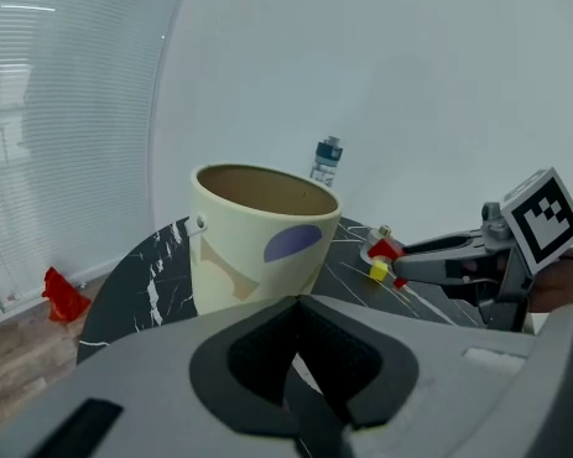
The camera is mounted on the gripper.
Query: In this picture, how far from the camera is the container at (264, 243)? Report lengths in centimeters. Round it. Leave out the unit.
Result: 15
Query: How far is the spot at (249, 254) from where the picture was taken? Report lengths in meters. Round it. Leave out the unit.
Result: 0.16
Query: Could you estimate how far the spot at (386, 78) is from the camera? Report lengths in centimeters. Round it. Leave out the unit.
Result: 51
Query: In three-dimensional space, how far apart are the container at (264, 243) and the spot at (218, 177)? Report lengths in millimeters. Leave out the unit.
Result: 151
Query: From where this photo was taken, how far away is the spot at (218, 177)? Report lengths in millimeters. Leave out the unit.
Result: 251
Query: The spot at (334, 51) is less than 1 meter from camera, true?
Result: Yep
